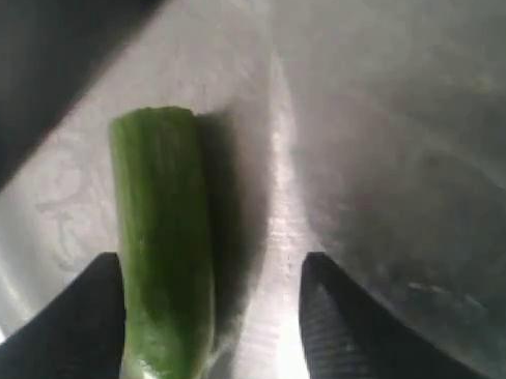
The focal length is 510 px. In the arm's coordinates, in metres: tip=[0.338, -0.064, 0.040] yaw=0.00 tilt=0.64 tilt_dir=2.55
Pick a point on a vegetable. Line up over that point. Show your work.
Vegetable: at (163, 271)
Where the gripper would land: (261, 266)
Gap right in the image ≈ -0.015 m
Gap up in the image ≈ 0.002 m
Image right, in the arm's axes = (cos(yaw), sin(yaw)) = (cos(0.00), sin(0.00)) = (1.000, 0.000)
Image up, in the arm's axes = (-sin(yaw), cos(yaw)) = (0.000, 1.000)
Move = gap right · image right + gap up · image up = -0.015 · (1.000, 0.000) + 0.002 · (0.000, 1.000) = (-0.015, 0.002) m
New position = tip + move = (0.338, -0.064) + (-0.015, 0.002) = (0.323, -0.062) m
Length of the move = √((-0.015)² + 0.002²) = 0.015 m
Lined up before moving (within 0.02 m)? 0.015 < 0.02, so yes
